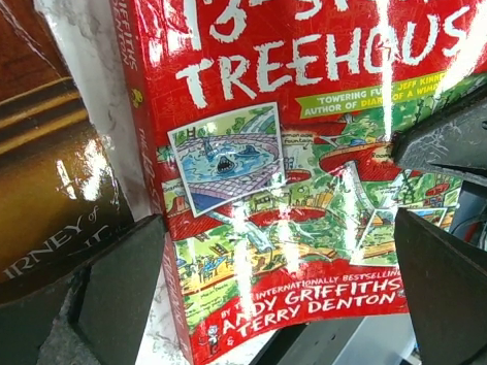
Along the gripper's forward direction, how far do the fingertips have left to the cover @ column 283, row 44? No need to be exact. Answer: 0.03 metres
